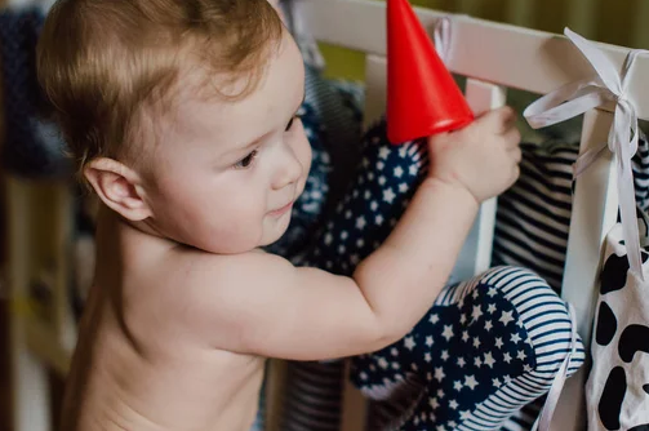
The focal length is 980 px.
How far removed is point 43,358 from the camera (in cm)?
158

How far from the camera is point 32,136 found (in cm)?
126

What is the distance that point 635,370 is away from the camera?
70cm

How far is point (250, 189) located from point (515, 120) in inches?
8.8

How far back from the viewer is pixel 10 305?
1610 millimetres

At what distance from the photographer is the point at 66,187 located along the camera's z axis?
140 cm

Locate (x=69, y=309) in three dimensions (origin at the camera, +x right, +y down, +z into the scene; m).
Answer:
(-0.38, 0.14, 1.46)

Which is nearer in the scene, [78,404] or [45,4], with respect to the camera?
[78,404]

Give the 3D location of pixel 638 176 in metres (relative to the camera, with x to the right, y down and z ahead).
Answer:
(0.23, -0.03, 0.73)

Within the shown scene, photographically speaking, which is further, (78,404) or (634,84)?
(78,404)

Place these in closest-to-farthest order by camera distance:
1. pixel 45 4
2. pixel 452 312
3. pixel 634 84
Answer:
1. pixel 634 84
2. pixel 452 312
3. pixel 45 4

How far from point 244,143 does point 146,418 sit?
0.94 feet

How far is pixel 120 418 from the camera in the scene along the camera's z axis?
34.4 inches

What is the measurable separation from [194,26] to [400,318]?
0.28 meters

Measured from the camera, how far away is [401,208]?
2.71ft

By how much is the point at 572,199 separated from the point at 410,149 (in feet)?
0.47

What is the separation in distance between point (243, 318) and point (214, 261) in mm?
51

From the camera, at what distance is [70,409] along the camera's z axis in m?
0.95

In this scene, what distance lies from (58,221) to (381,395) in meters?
0.72

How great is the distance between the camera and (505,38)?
2.50 ft

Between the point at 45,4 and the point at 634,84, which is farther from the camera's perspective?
the point at 45,4

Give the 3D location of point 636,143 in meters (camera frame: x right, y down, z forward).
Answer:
(0.21, -0.05, 0.67)

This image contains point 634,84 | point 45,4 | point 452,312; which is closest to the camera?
point 634,84
